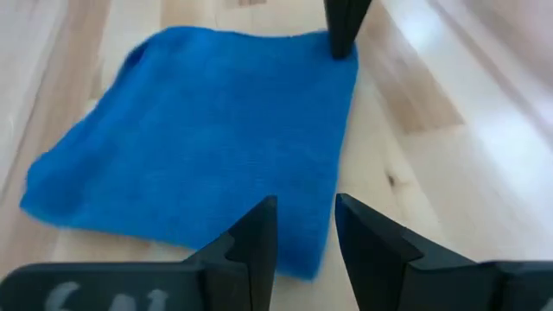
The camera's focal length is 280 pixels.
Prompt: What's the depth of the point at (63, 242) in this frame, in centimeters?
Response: approx. 13.0 centimeters

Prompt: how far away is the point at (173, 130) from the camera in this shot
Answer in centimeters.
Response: approx. 14.8 centimeters

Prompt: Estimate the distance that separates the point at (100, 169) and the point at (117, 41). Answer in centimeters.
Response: approx. 13.2 centimeters

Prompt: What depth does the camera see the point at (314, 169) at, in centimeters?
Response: approx. 13.5 centimeters

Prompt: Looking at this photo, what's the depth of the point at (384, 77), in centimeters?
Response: approx. 18.3 centimeters

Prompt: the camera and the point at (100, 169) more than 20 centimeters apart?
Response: no

